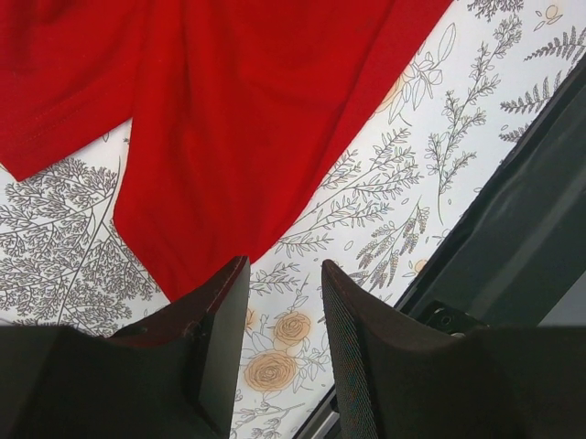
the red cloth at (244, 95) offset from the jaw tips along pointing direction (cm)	9.4
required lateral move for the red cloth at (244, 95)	left
